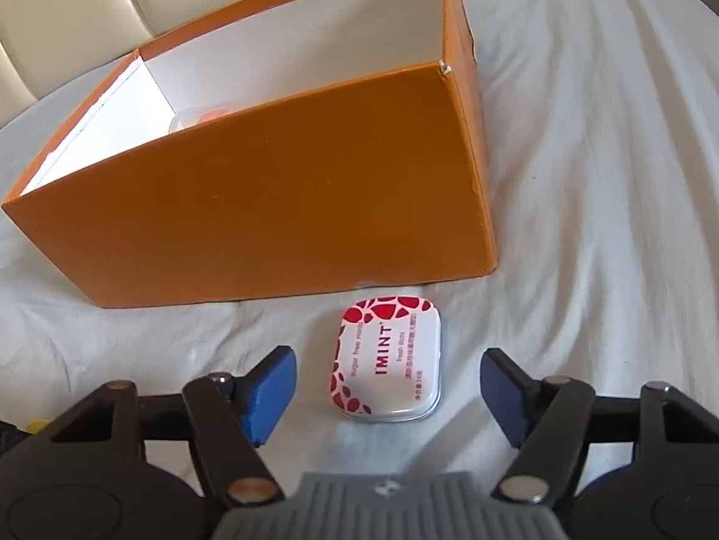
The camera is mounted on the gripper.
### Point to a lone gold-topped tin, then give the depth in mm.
no lone gold-topped tin in view

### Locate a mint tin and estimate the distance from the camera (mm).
(389, 358), 194 millimetres

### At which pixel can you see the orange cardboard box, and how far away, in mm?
(287, 194), 186 millimetres

